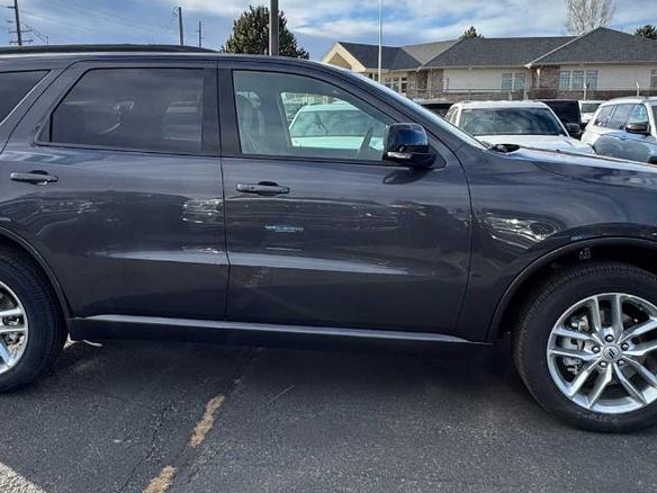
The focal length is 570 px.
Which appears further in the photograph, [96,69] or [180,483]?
[96,69]

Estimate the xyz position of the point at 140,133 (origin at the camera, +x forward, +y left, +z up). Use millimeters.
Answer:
(3073, 1039, 623)

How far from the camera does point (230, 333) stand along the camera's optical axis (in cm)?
313

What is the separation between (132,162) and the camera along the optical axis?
9.85ft

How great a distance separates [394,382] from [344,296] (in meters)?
0.82

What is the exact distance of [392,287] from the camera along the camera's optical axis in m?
2.96

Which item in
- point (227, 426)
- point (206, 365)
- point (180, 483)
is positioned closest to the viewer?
point (180, 483)

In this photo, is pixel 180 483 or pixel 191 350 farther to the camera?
pixel 191 350

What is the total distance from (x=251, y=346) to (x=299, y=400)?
17.0 inches

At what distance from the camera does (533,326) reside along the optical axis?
2.96m

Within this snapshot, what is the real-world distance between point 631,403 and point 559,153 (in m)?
1.38

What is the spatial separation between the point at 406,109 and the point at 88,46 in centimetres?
193

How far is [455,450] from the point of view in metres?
2.86

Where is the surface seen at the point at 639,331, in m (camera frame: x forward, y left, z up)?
(2.95, -1.52, -0.41)

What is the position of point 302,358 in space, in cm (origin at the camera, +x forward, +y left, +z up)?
(382, 18, -73)

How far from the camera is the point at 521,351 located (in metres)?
3.01

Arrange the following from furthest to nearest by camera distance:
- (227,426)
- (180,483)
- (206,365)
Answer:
(206,365) → (227,426) → (180,483)

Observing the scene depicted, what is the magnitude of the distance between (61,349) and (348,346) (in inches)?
68.2

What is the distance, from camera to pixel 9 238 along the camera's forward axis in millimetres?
3090

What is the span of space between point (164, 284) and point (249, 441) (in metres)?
0.92

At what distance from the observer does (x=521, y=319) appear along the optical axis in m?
3.03

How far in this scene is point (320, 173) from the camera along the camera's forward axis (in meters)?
2.91
